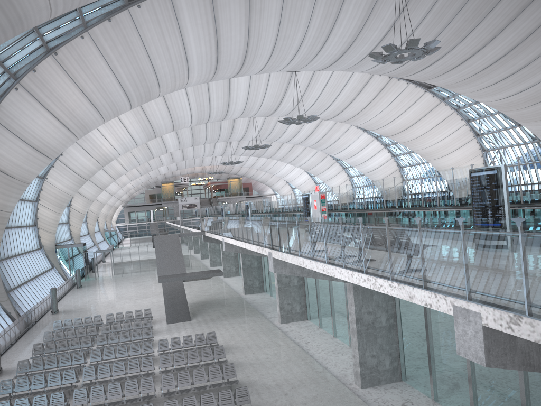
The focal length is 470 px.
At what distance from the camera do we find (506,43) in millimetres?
33571

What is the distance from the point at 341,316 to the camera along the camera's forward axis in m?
21.4

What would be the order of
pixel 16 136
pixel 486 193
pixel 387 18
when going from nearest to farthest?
pixel 486 193, pixel 16 136, pixel 387 18

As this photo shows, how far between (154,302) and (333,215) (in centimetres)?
1851

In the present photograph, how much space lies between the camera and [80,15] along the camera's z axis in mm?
22201

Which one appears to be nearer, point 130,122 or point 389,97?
point 130,122

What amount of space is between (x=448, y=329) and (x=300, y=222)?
561cm

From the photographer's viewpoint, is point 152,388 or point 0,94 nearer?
point 152,388

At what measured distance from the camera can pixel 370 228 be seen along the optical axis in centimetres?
839

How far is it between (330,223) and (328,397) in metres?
7.88

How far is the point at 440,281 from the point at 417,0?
2790 cm

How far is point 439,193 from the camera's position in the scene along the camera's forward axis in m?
16.6

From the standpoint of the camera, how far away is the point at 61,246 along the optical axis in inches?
1977

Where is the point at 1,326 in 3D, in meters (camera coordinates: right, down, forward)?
(-15.36, 7.08, 26.78)

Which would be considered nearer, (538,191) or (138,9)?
(538,191)

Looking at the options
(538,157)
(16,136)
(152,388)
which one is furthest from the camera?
(16,136)

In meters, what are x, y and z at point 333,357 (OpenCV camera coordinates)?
(2.63, 6.43, 19.55)

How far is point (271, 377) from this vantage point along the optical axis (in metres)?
17.6

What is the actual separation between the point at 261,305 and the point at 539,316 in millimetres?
26912

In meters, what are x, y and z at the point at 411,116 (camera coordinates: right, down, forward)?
(15.88, -9.80, 52.83)

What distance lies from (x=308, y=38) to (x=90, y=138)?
75.9ft

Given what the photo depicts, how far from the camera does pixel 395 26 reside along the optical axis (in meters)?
31.4

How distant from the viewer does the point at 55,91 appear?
25.8m
